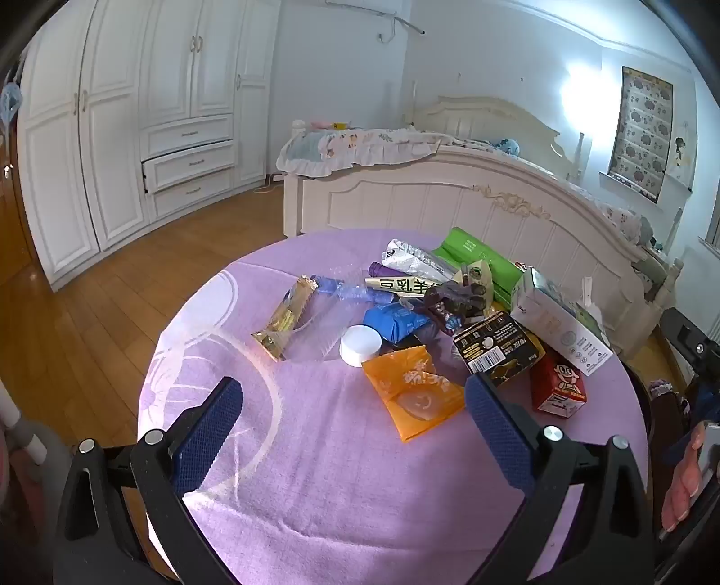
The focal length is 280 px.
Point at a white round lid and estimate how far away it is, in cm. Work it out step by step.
Location: (360, 344)
Edge pixels: (354, 366), (365, 325)
Size in the image = sqrt((365 - 354)**2 + (366 - 325)**2) = 42 px
Real size ~ 3.5 cm
Distance from the camera = focal length * real size / size in the image = 280 * 3.5 / 42 = 23.3 cm
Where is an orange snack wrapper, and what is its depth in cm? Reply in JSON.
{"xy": [412, 396], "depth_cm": 18.9}
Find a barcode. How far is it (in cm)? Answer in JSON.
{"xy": [497, 349], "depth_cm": 20.0}
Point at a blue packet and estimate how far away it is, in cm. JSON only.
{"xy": [394, 322], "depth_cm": 22.6}
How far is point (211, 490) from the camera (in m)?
0.121
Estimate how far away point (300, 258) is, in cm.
34.0
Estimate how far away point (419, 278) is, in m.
0.266
